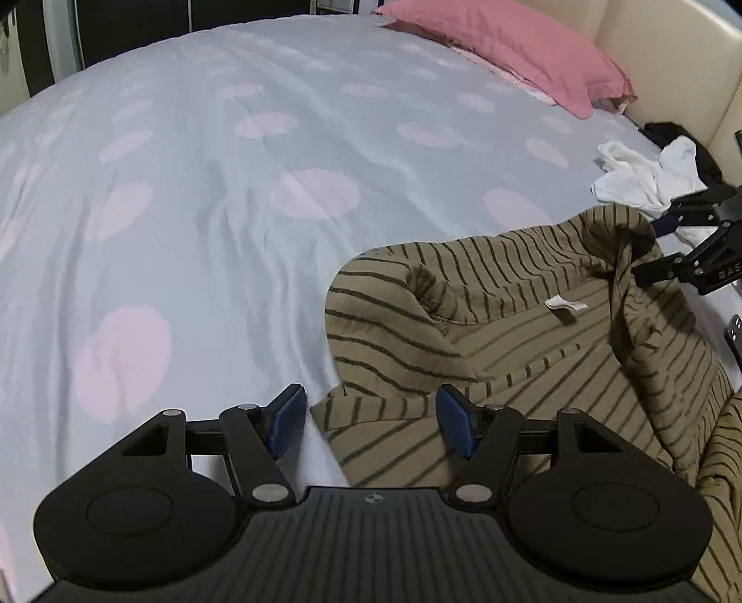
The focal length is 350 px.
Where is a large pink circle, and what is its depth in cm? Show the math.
Location: (307, 193)
Endpoints: (271, 194), (360, 194)
Span in the image = 360 - 271 = 89 px
Real span ≈ 6.8 cm
Distance = focal length * real span / span in the image = 350 * 6.8 / 89 = 26.7 cm
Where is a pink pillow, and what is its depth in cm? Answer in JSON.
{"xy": [506, 32], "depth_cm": 58.6}
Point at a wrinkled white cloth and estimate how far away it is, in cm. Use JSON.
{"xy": [635, 181], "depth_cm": 35.1}
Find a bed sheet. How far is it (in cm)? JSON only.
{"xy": [189, 191], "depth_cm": 23.6}
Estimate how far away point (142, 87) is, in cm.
39.5
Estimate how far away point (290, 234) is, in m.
0.220
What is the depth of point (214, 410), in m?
0.145
